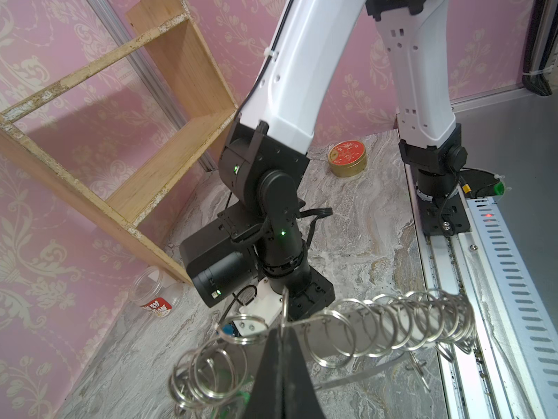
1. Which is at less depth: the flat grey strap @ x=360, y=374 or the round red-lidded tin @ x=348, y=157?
flat grey strap
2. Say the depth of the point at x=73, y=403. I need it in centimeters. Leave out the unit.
50.7
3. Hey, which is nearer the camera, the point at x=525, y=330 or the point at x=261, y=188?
point at x=261, y=188
